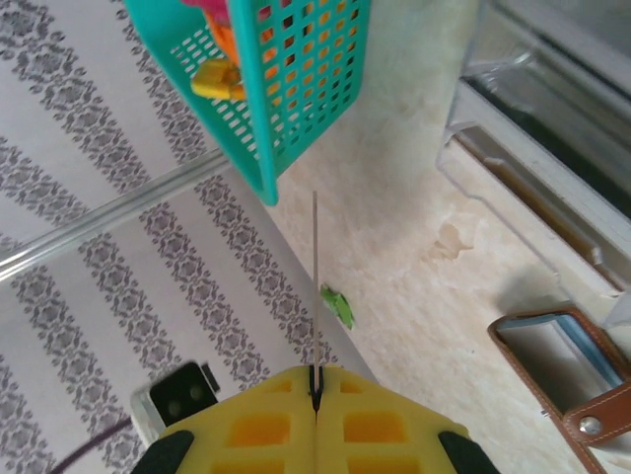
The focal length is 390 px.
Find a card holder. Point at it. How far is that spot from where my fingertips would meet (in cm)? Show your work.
Where the fingertips would meet: at (318, 388), depth ≈ 9.3 cm
Card holder: at (566, 359), depth ≈ 23.4 cm
Ahead = object depth − fingertip depth = 23.4 − 9.3 = 14.1 cm
Right of the fingertips ≈ 15.2 cm
Down from the fingertips ≈ 3.7 cm
Straight-line distance = √(ahead² + right² + down²) = √(14.1² + 15.2² + 3.7²) = 21.1 cm
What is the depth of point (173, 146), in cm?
76.7
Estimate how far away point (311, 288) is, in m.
0.856
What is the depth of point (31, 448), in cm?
69.4
